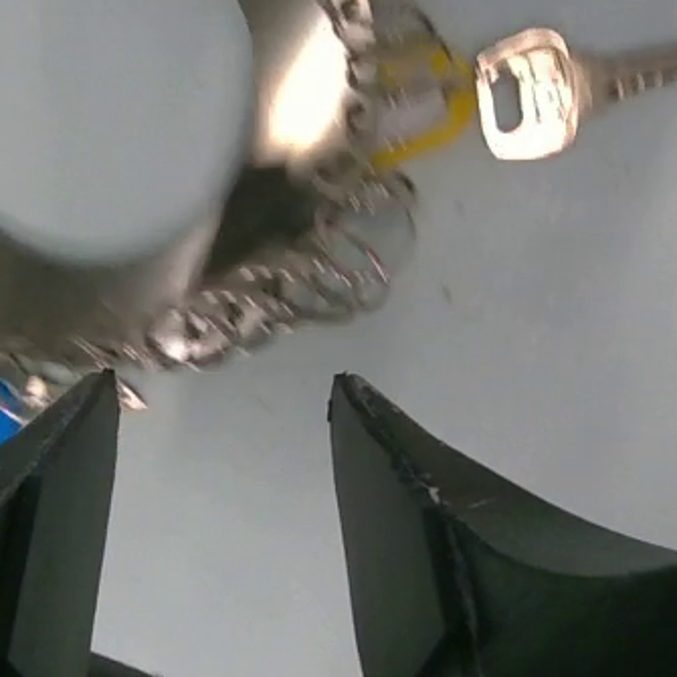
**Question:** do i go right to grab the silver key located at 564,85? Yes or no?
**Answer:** Yes.

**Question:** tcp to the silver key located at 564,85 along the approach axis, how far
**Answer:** Approx. 7.0 cm.

